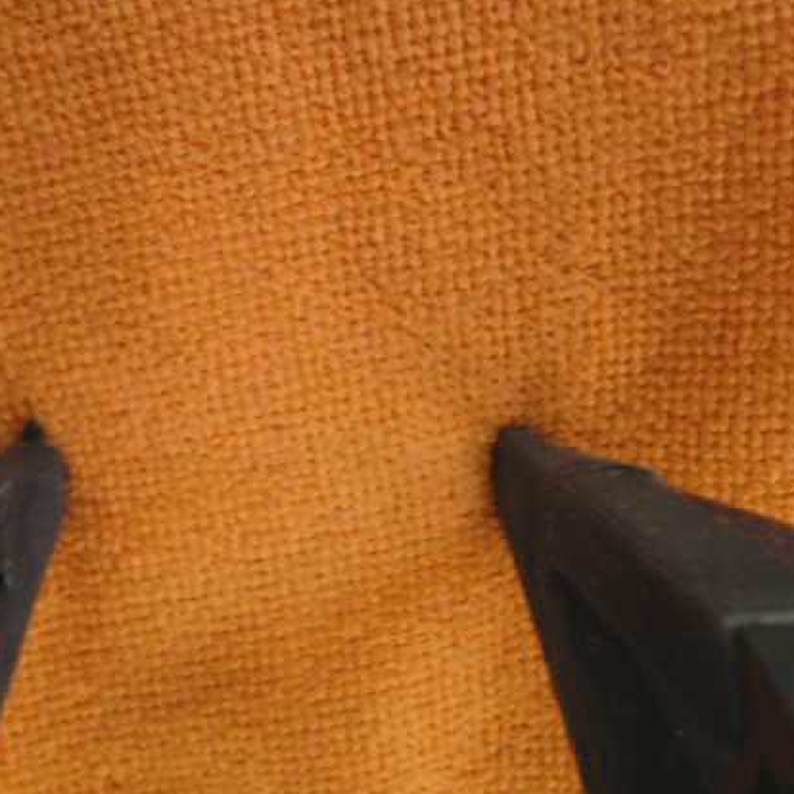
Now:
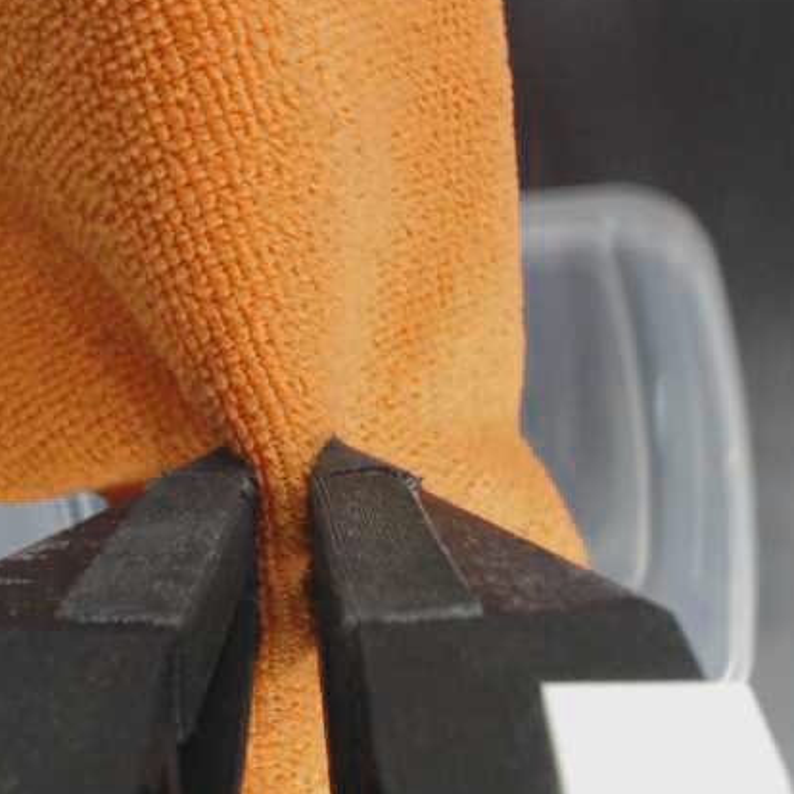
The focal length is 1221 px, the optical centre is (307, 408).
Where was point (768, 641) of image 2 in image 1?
out of view
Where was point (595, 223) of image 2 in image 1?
out of view
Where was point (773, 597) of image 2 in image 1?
out of view
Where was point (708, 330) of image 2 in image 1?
out of view
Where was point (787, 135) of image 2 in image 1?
out of view
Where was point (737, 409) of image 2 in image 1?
out of view
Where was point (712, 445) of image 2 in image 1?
out of view
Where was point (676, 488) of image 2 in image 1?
out of view
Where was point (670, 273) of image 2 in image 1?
out of view
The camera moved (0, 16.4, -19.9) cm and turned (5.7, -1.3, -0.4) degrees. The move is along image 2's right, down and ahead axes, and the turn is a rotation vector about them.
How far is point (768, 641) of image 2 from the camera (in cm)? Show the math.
In image 1: out of view, so can't triangulate
Depth ≈ 38.6 cm
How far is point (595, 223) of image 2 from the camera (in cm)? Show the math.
In image 1: out of view, so can't triangulate
Depth ≈ 36.3 cm
